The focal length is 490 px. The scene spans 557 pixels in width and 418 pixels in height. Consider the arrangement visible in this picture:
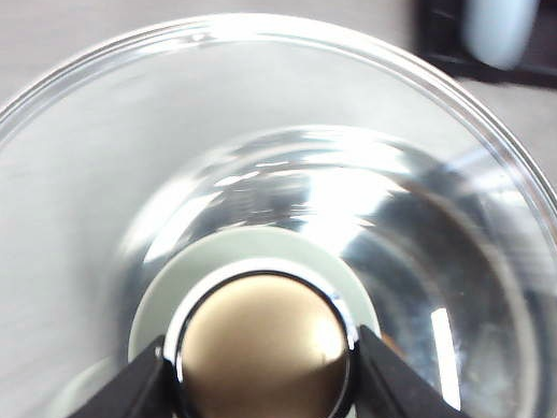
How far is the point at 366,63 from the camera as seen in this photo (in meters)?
0.188

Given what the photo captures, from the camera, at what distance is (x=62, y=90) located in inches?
6.73

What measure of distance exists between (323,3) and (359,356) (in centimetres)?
48.1

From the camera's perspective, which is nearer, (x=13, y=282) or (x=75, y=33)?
(x=13, y=282)

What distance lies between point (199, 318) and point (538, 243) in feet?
0.452

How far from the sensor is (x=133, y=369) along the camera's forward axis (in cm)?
10.1

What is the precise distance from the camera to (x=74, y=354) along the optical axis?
396 mm

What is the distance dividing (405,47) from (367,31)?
4.3 centimetres

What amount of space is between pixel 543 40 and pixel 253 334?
1.723 feet

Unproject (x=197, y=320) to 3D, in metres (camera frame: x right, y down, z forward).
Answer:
(-0.018, 0.025, 0.109)

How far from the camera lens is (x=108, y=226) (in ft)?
1.462

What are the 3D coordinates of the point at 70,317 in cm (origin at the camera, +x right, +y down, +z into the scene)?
(-17.8, 9.3, 41.3)

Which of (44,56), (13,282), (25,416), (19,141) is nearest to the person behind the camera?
(19,141)

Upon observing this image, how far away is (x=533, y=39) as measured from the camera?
0.509 meters

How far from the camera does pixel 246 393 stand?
0.345ft

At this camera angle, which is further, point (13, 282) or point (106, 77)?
point (13, 282)

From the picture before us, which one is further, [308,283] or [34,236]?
[34,236]

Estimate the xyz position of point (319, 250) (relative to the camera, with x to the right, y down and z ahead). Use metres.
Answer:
(0.011, 0.011, 0.131)

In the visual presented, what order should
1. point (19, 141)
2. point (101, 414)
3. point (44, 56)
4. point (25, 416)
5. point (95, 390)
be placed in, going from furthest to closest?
point (44, 56) > point (25, 416) > point (95, 390) > point (19, 141) > point (101, 414)

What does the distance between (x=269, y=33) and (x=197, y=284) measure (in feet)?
0.361

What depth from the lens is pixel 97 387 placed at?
0.226 metres

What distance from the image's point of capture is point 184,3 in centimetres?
50.7

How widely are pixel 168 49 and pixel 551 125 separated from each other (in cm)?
42.4
